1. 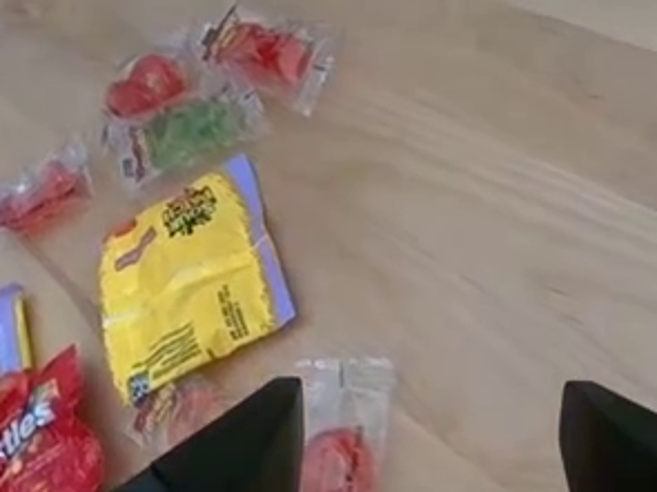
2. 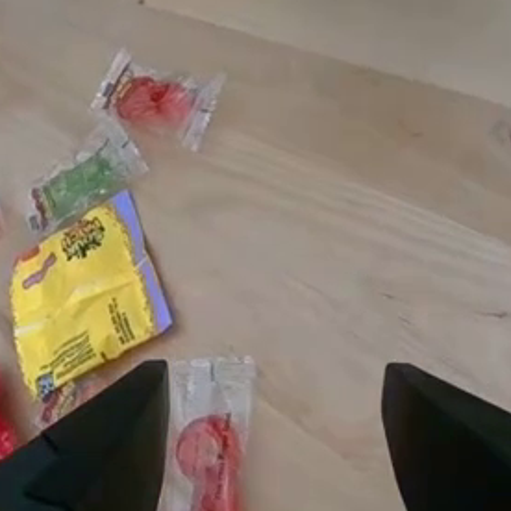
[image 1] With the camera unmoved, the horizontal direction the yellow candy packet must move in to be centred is right.
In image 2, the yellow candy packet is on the left.
